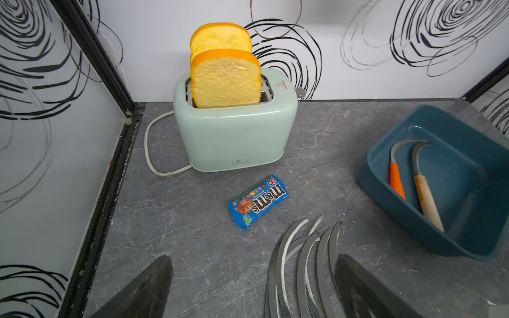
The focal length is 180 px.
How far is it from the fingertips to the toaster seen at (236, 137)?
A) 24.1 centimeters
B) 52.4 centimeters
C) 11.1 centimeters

A

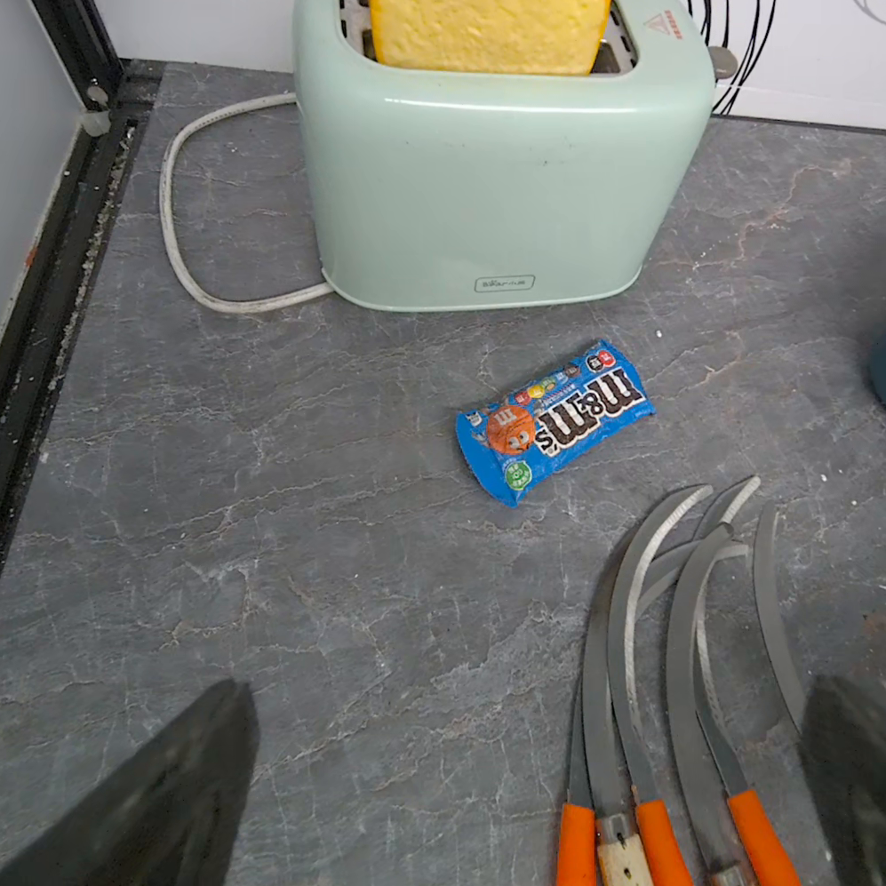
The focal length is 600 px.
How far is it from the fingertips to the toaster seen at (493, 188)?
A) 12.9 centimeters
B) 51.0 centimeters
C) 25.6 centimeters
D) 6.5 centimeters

C

